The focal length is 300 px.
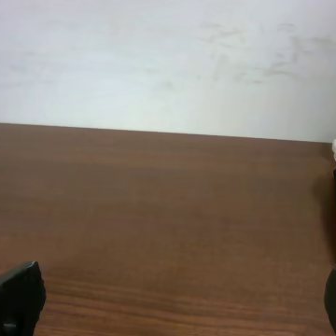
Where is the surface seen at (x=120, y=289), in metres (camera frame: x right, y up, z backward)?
(-0.046, -0.120, -0.300)

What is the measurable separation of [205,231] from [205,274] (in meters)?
0.065

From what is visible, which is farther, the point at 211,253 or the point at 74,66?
the point at 74,66

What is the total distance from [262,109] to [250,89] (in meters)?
0.047

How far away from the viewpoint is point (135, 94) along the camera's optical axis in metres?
0.611

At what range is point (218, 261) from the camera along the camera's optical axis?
32.9 cm

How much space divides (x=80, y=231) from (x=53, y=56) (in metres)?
0.388

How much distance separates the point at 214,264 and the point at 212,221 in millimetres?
73

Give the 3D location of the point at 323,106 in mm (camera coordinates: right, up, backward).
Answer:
(302, 119, -568)

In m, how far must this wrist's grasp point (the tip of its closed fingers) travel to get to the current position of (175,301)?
0.213

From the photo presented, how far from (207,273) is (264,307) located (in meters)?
0.065

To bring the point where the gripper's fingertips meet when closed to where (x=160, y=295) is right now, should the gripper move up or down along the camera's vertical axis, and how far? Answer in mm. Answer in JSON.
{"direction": "down", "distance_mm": 88}

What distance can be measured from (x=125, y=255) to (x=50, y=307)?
0.292ft

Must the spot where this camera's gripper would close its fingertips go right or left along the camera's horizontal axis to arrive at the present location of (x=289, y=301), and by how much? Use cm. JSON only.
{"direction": "right", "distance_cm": 11.1}

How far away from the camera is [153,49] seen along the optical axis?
563 millimetres

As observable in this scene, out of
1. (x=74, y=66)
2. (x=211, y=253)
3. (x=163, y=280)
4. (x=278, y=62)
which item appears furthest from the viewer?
(x=74, y=66)

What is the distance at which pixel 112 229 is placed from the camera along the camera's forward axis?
37.8cm

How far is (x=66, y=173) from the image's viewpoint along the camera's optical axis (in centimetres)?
49.7

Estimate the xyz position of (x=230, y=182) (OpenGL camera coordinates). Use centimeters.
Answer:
(9.8, -2.3, -47.0)

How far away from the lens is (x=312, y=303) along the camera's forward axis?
0.917 ft

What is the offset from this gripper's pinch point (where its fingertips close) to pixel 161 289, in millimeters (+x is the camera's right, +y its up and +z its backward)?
(-12, -85, -204)

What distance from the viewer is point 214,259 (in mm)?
330

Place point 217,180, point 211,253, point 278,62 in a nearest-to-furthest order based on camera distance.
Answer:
1. point 211,253
2. point 217,180
3. point 278,62

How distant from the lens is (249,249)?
34.3cm

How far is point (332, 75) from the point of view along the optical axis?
53.8cm

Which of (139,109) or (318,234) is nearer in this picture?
(318,234)

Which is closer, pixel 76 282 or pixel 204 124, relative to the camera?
pixel 76 282
